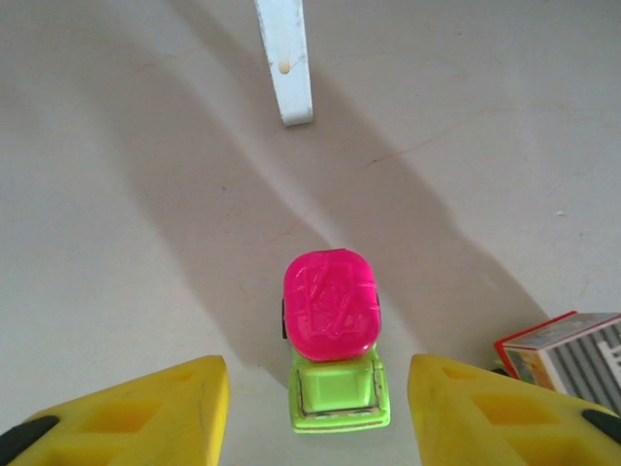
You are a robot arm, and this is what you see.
Q: How far is the surface at x=344, y=403 from me, looking through this camera (m)?
A: 0.099 meters.
Q: Tell me the distance from the viewpoint to the white shelf leg near x=285, y=62. (Unit: m)
A: 0.112 meters.
Q: distance from camera to the surface at x=288, y=254 (m)?
A: 0.136 meters.
Q: Tell me the distance between the camera and the surface at x=596, y=177. (Unit: m)
A: 0.139 meters.
